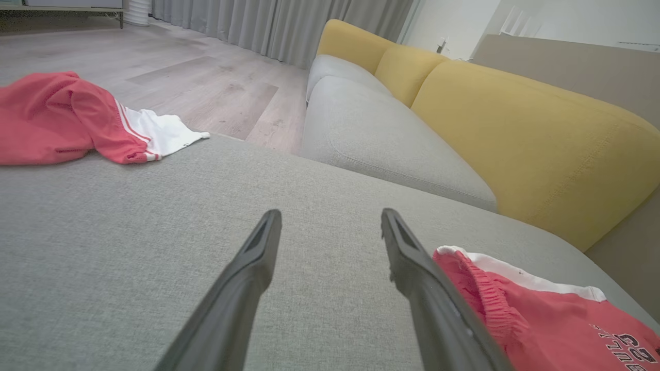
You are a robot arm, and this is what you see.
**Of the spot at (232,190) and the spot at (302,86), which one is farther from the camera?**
spot at (302,86)

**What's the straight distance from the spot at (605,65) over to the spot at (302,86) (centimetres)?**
219.2

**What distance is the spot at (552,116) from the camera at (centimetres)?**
69.7

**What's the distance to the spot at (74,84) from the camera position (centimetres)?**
24.7

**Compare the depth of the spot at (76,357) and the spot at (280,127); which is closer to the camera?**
spot at (76,357)

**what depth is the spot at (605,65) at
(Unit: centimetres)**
84.9

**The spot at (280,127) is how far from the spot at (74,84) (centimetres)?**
128.6

